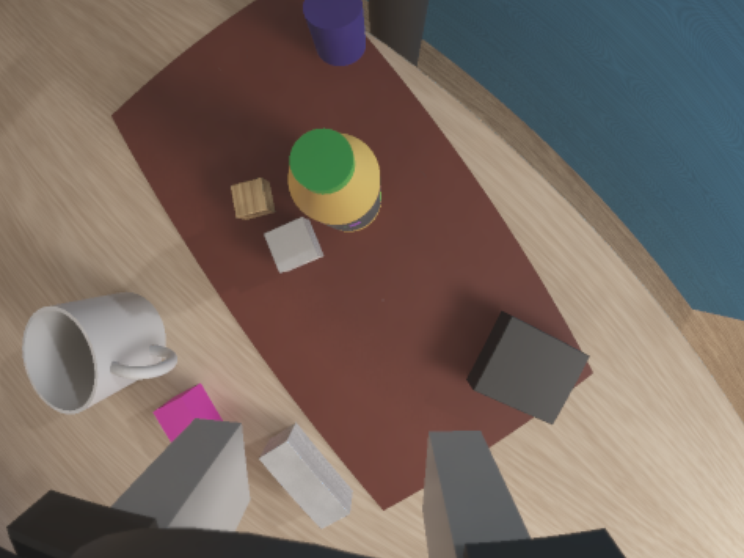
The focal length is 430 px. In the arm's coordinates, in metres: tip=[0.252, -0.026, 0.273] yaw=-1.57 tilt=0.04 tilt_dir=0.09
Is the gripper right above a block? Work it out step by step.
Block: pixel (294, 244)
Where the gripper would land: (369, 311)
Offset right in the picture ~ -0.058 m
Offset up in the picture ~ 0.055 m
Picture right, in the arm's axes = (cos(yaw), sin(yaw)) = (cos(-1.57), sin(-1.57)) = (0.001, -1.000)
Picture up, in the arm's axes = (-sin(yaw), cos(yaw)) = (1.000, 0.001)
Move = offset right * picture right + offset up * picture up = -0.058 * (0.001, -1.000) + 0.055 * (1.000, 0.001) = (0.055, 0.058) m
Target = tip + move = (0.252, -0.026) + (0.055, 0.058) = (0.307, 0.032) m
Length of the move = sqrt(0.055**2 + 0.058**2) = 0.080 m
Lined up (within 0.02 m)? 0.080 >= 0.02, so no
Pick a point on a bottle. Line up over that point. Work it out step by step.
Bottle: pixel (328, 172)
Where the gripper would land: (369, 311)
Offset right in the picture ~ -0.016 m
Offset up in the picture ~ 0.087 m
Picture right, in the arm's axes = (cos(yaw), sin(yaw)) = (cos(-1.57), sin(-1.57)) = (0.001, -1.000)
Picture up, in the arm's axes = (-sin(yaw), cos(yaw)) = (1.000, 0.001)
Move = offset right * picture right + offset up * picture up = -0.016 * (0.001, -1.000) + 0.087 * (1.000, 0.001) = (0.087, 0.016) m
Target = tip + move = (0.252, -0.026) + (0.087, 0.016) = (0.339, -0.010) m
Length of the move = sqrt(0.087**2 + 0.016**2) = 0.088 m
Lined up before the move (within 0.02 m)? 0.088 >= 0.02, so no
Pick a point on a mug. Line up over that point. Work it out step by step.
Mug: pixel (112, 345)
Where the gripper would land: (369, 311)
Offset right in the picture ~ -0.194 m
Offset up in the picture ~ -0.020 m
Picture right, in the arm's axes = (cos(yaw), sin(yaw)) = (cos(-1.57), sin(-1.57)) = (0.001, -1.000)
Picture up, in the arm's axes = (-sin(yaw), cos(yaw)) = (1.000, 0.001)
Move = offset right * picture right + offset up * picture up = -0.194 * (0.001, -1.000) + (-0.020) * (1.000, 0.001) = (-0.020, 0.194) m
Target = tip + move = (0.252, -0.026) + (-0.020, 0.194) = (0.232, 0.168) m
Length of the move = sqrt((-0.020)**2 + 0.194**2) = 0.195 m
Lined up before the move (within 0.02 m)? 0.195 >= 0.02, so no
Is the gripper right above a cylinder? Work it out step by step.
Cylinder: pixel (336, 22)
Where the gripper would land: (369, 311)
Offset right in the picture ~ -0.027 m
Offset up in the picture ~ 0.221 m
Picture right, in the arm's axes = (cos(yaw), sin(yaw)) = (cos(-1.57), sin(-1.57)) = (0.001, -1.000)
Picture up, in the arm's axes = (-sin(yaw), cos(yaw)) = (1.000, 0.001)
Move = offset right * picture right + offset up * picture up = -0.027 * (0.001, -1.000) + 0.221 * (1.000, 0.001) = (0.221, 0.027) m
Target = tip + move = (0.252, -0.026) + (0.221, 0.027) = (0.473, 0.001) m
Length of the move = sqrt(0.221**2 + 0.027**2) = 0.223 m
Lined up (within 0.02 m)? 0.223 >= 0.02, so no
